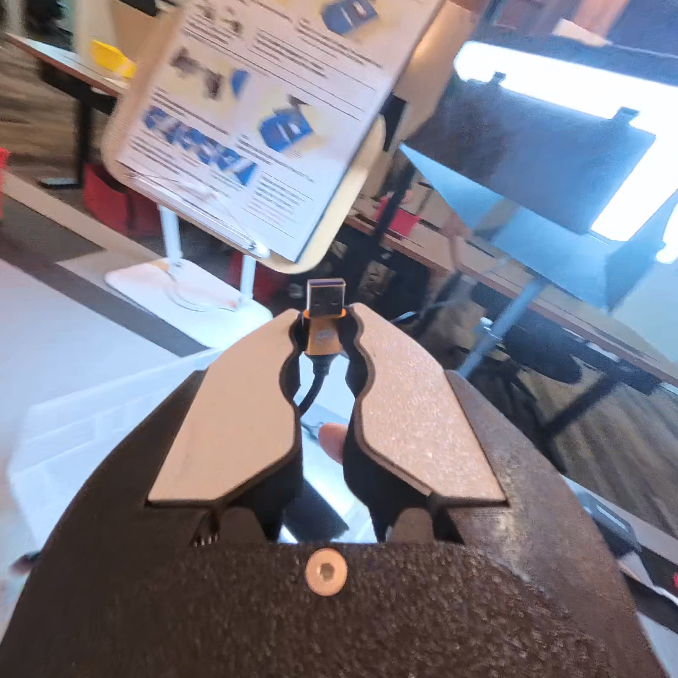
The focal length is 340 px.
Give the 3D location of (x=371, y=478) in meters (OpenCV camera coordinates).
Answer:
(0.007, 0.029, 0.071)

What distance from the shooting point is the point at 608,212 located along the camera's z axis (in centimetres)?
22.1

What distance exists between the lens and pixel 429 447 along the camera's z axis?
0.074 meters

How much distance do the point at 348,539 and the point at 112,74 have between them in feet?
8.476

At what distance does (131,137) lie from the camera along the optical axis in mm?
438

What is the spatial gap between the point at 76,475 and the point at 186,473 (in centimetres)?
28.5

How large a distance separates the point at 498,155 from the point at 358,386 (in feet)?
0.792

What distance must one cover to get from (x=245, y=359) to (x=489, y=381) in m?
2.568

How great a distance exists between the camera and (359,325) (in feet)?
0.376

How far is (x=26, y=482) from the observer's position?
0.749 feet

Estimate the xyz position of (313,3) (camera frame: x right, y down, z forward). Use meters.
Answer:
(-0.031, -0.409, 0.407)

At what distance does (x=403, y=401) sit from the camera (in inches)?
3.35

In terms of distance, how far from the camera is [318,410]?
473 mm

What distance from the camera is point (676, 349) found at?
13.717 ft

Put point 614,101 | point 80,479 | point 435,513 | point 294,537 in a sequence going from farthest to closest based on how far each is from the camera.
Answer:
point 294,537
point 80,479
point 614,101
point 435,513

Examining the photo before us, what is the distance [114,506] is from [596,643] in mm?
78

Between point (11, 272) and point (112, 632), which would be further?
point (11, 272)

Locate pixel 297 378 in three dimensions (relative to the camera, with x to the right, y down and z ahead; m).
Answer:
(-0.013, 0.013, 0.106)

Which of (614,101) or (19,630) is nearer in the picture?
(19,630)

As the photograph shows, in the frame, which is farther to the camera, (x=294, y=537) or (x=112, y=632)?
(x=294, y=537)

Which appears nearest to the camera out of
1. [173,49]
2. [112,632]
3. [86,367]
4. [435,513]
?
[112,632]

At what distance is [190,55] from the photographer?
42.1 cm

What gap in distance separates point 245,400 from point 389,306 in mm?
2126
